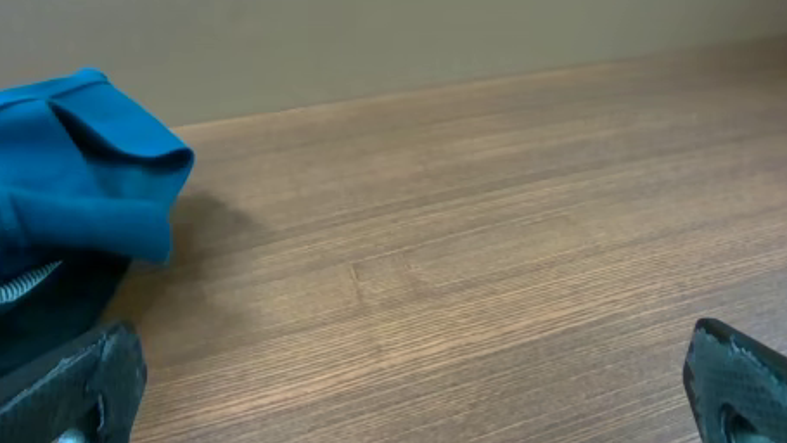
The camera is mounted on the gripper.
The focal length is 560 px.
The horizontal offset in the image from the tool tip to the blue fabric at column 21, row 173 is 0.199 meters to the left.
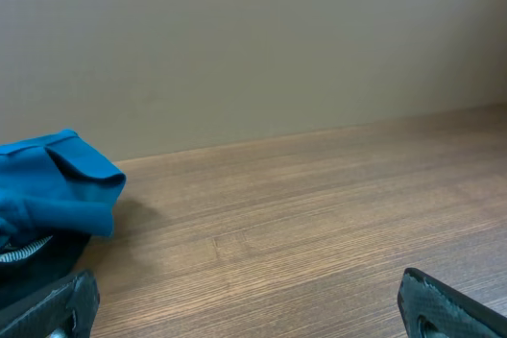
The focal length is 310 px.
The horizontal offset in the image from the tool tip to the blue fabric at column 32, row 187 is 0.198 meters to the left.
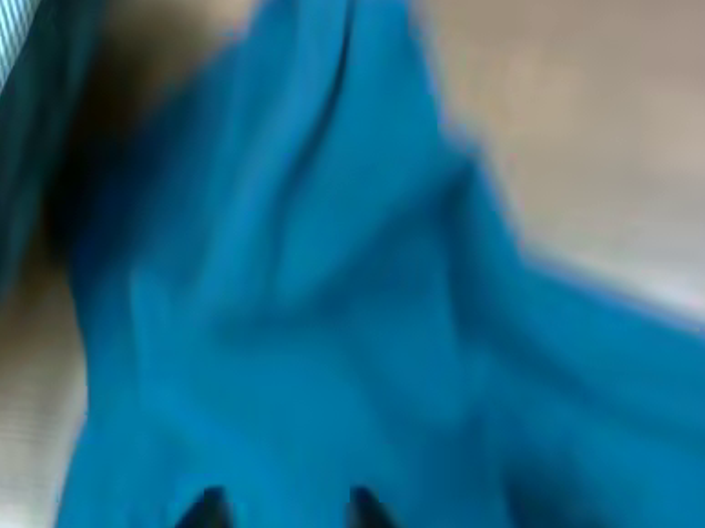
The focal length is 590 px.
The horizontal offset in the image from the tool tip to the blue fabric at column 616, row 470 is 0.152 meters to the right.
